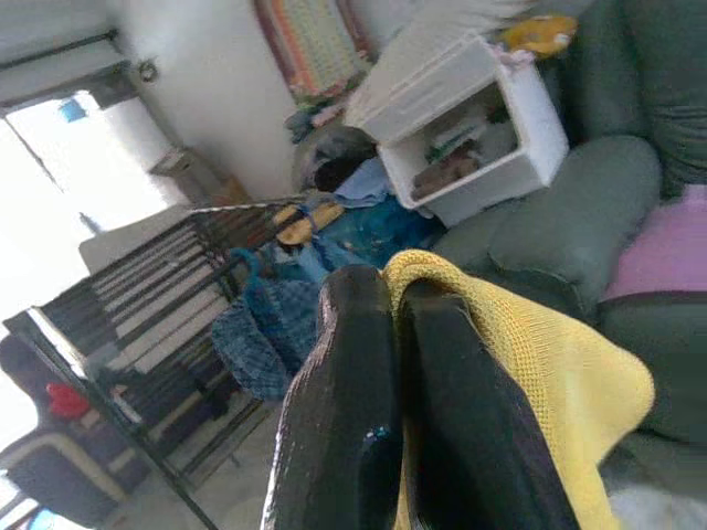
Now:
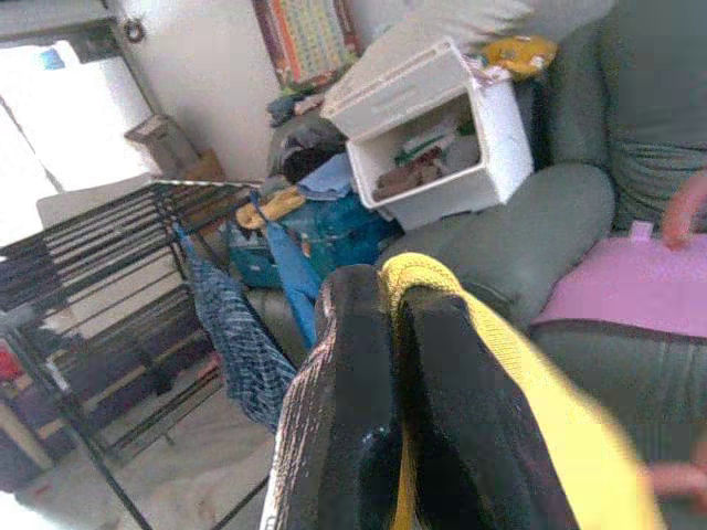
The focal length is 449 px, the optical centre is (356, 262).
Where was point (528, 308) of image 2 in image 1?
[593, 287]
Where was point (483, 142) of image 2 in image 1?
[519, 128]
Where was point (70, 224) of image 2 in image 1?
[117, 266]
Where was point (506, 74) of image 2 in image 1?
[531, 56]
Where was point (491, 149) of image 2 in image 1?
[527, 133]
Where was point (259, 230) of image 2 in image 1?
[301, 244]
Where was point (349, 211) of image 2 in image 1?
[390, 214]
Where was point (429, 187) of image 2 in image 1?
[467, 179]
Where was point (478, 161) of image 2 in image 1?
[516, 147]
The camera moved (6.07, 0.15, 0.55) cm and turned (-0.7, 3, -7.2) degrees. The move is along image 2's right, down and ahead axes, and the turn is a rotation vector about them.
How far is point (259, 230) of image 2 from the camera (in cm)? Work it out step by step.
Same point in image 1: (301, 244)
Lens distortion: small
With the camera's turn undone = (301, 244) rotated by (0.7, -3, 7.2) degrees = (280, 230)
Parallax in x = 280 − 259 = 21 px
Pixels from centre = 280 − 356 = -76 px
Depth = (focal length × move right − pixels from centre × move ahead) ÷ parallax = (449 × 6.07 − (-76) × 0.55) ÷ 21 = (2725.43 − (-41.8)) ÷ 21 = 2767.23 ÷ 21 = 131.8 cm
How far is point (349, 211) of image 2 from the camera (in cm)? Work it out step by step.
Same point in image 1: (390, 214)
Lens distortion: small
With the camera's turn undone = (390, 214) rotated by (0.7, -3, 7.2) degrees = (373, 212)
Parallax in x = 373 − 349 = 24 px
Pixels from centre = 373 − 356 = 17 px
Depth = (focal length × move right − pixels from centre × move ahead) ÷ parallax = (449 × 6.07 − 17 × 0.55) ÷ 24 = (2725.43 − 9.35) ÷ 24 = 2716.08 ÷ 24 = 113.2 cm
